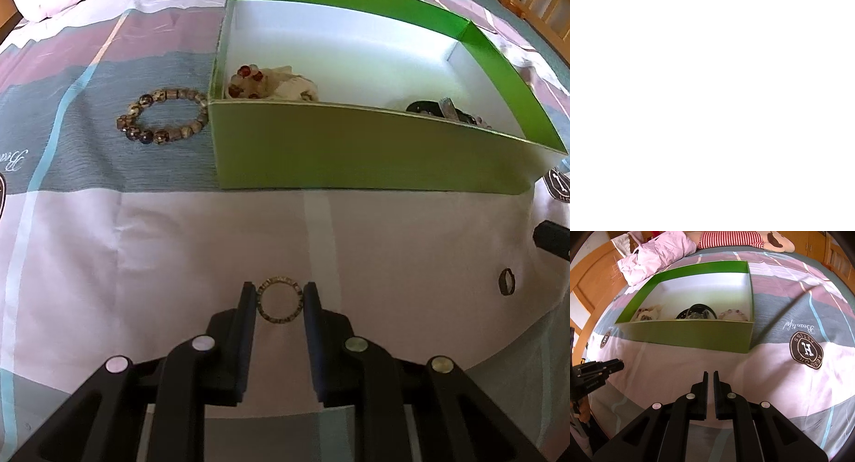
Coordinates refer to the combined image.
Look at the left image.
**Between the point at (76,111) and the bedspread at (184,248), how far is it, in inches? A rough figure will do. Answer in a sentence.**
In the real scene, the bedspread at (184,248) and the point at (76,111) are separated by 7 inches, point to point.

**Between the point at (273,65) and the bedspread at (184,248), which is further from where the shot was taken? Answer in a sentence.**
When the bedspread at (184,248) and the point at (273,65) are compared by camera distance, the farther is the point at (273,65).

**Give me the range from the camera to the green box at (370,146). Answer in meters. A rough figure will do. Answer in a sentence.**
The green box at (370,146) sits 0.14 meters from the camera.

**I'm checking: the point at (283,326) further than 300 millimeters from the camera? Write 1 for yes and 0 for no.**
0

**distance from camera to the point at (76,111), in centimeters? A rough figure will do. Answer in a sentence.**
The z-distance from the camera to the point at (76,111) is 18 centimeters.

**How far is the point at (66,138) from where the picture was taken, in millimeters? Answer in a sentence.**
The distance from the camera to the point at (66,138) is 171 millimeters.

